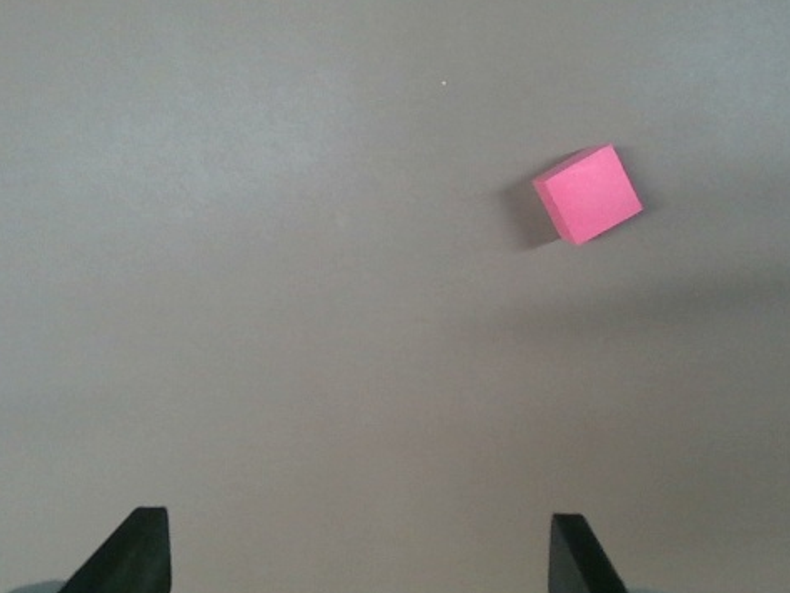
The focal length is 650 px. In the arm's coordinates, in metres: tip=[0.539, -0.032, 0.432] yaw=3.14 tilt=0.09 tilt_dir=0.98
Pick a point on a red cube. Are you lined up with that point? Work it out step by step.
Red cube: at (588, 194)
Where the gripper would land: (415, 293)
Gap right in the image ≈ 0.142 m
Gap up in the image ≈ 0.086 m
Image right, in the arm's axes = (cos(yaw), sin(yaw)) = (cos(3.14), sin(3.14)) = (-1.000, 0.002)
Image up, in the arm's axes = (-sin(yaw), cos(yaw)) = (-0.002, -1.000)
Move = gap right × image right + gap up × image up = 0.142 × (-1.000, 0.002) + 0.086 × (-0.002, -1.000) = (-0.142, -0.086) m
New position = tip + move = (0.539, -0.032) + (-0.142, -0.086) = (0.397, -0.118) m
Distance to move = √((-0.142)² + (-0.086)²) = 0.166 m
Lined up (within 0.02 m)? 0.166 ≥ 0.02, so no
